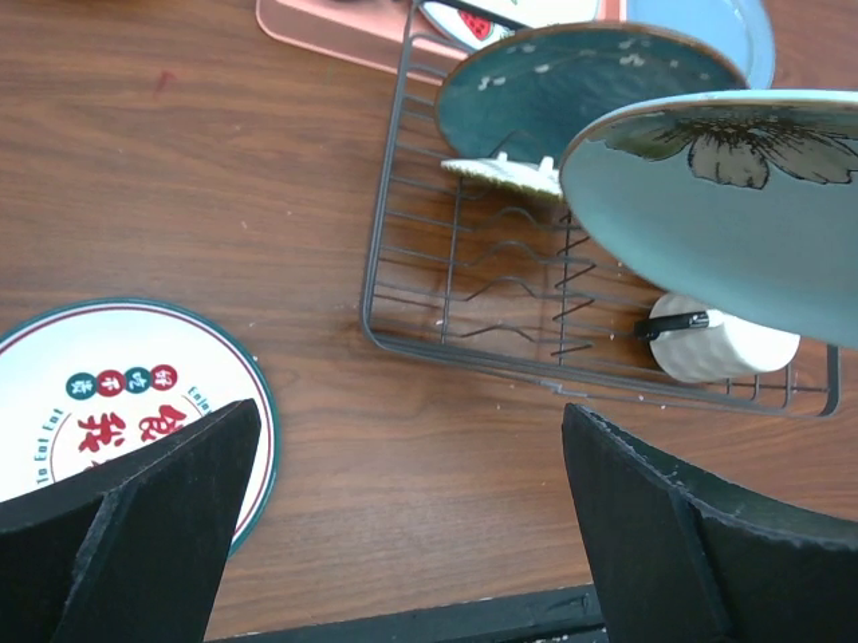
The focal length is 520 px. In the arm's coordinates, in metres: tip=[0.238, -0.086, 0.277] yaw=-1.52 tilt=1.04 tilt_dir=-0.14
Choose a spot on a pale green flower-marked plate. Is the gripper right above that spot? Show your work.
Pale green flower-marked plate: at (721, 193)
Spot straight below the gripper: (313, 412)
Error right in the picture ≈ 0.129 m
Error up in the picture ≈ 0.087 m
Picture right, in the arm's axes = (cos(yaw), sin(yaw)) = (cos(-1.52), sin(-1.52)) = (0.051, -0.999)
Picture up, in the arm's axes = (-sin(yaw), cos(yaw)) = (0.999, 0.051)
Move = error right × picture right + error up × picture up = 0.129 × (0.051, -0.999) + 0.087 × (0.999, 0.051) = (0.093, -0.124) m
Target = tip + move = (0.238, -0.086) + (0.093, -0.124) = (0.331, -0.210) m
Distance to move = √(0.093² + (-0.124)²) = 0.155 m
Lined up (within 0.02 m)? 0.155 ≥ 0.02, so no
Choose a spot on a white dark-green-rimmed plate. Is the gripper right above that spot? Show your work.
White dark-green-rimmed plate: at (105, 375)
Spot straight below the gripper: (313, 412)
Error right in the picture ≈ -0.139 m
Error up in the picture ≈ 0.023 m
Picture right, in the arm's axes = (cos(yaw), sin(yaw)) = (cos(-1.52), sin(-1.52)) = (0.051, -0.999)
Picture up, in the arm's axes = (-sin(yaw), cos(yaw)) = (0.999, 0.051)
Move = error right × picture right + error up × picture up = -0.139 × (0.051, -0.999) + 0.023 × (0.999, 0.051) = (0.016, 0.140) m
Target = tip + move = (0.238, -0.086) + (0.016, 0.140) = (0.254, 0.054) m
Distance to move = √(0.016² + 0.140²) = 0.141 m
Lined up (within 0.02 m)? 0.141 ≥ 0.02, so no
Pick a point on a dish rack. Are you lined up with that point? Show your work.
Dish rack: at (487, 280)
Spot straight below the gripper: (313, 412)
Error right in the picture ≈ 0.144 m
Error up in the picture ≈ 0.115 m
Picture right, in the arm's axes = (cos(yaw), sin(yaw)) = (cos(-1.52), sin(-1.52)) = (0.051, -0.999)
Picture up, in the arm's axes = (-sin(yaw), cos(yaw)) = (0.999, 0.051)
Move = error right × picture right + error up × picture up = 0.144 × (0.051, -0.999) + 0.115 × (0.999, 0.051) = (0.122, -0.138) m
Target = tip + move = (0.238, -0.086) + (0.122, -0.138) = (0.360, -0.224) m
Distance to move = √(0.122² + (-0.138)²) = 0.184 m
Lined up (within 0.02 m)? 0.184 ≥ 0.02, so no
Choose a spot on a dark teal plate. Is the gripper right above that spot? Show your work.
Dark teal plate: at (519, 99)
Spot straight below the gripper: (313, 412)
Error right in the picture ≈ 0.116 m
Error up in the picture ≈ 0.211 m
Picture right, in the arm's axes = (cos(yaw), sin(yaw)) = (cos(-1.52), sin(-1.52)) = (0.051, -0.999)
Picture up, in the arm's axes = (-sin(yaw), cos(yaw)) = (0.999, 0.051)
Move = error right × picture right + error up × picture up = 0.116 × (0.051, -0.999) + 0.211 × (0.999, 0.051) = (0.217, -0.105) m
Target = tip + move = (0.238, -0.086) + (0.217, -0.105) = (0.455, -0.191) m
Distance to move = √(0.217² + (-0.105)²) = 0.241 m
Lined up (within 0.02 m)? 0.241 ≥ 0.02, so no
